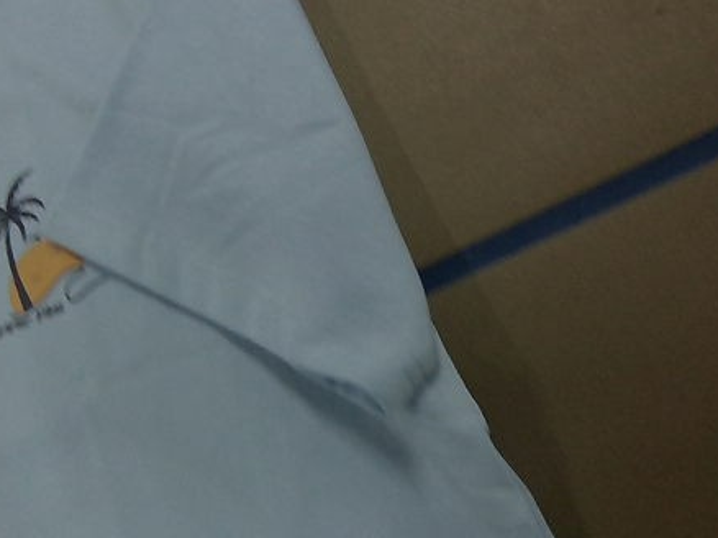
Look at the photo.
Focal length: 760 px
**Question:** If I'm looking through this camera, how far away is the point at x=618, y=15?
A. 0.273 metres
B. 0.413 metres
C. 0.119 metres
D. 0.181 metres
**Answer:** A

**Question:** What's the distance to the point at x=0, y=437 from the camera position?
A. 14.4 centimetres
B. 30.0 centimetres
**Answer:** B

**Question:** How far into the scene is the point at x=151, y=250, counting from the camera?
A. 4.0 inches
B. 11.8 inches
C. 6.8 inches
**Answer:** B

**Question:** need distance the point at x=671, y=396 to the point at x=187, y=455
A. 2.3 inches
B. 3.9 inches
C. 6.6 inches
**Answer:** C

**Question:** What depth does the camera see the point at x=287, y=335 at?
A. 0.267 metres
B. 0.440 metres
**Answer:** A

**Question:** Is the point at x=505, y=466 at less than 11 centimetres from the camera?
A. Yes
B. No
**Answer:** B

